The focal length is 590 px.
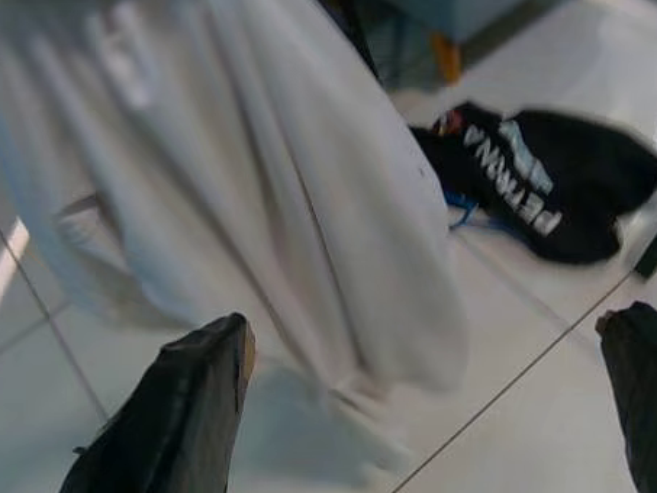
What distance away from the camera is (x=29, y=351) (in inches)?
37.58

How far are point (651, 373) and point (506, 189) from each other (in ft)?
2.617

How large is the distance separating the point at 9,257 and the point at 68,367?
0.878 feet

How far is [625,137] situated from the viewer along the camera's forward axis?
2.748ft

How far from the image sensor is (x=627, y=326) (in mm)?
93

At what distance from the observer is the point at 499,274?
82.2 centimetres

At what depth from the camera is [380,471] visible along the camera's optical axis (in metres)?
0.724

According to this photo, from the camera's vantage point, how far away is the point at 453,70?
97.9 cm

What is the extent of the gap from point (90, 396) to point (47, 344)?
0.427 feet

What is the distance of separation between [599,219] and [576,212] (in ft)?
0.109

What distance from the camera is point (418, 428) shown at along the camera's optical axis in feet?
2.436

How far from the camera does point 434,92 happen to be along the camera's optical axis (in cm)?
101.5

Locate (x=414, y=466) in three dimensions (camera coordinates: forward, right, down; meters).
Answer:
(0.718, 0.108, 0.276)

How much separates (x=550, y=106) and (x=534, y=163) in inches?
6.28

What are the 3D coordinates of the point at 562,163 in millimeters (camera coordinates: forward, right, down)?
(836, 344, -124)

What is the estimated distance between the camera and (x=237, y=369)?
10.1cm

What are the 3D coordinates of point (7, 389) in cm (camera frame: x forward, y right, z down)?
(92.8, -49.1, 22.0)

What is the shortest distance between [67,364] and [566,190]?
31.42 inches
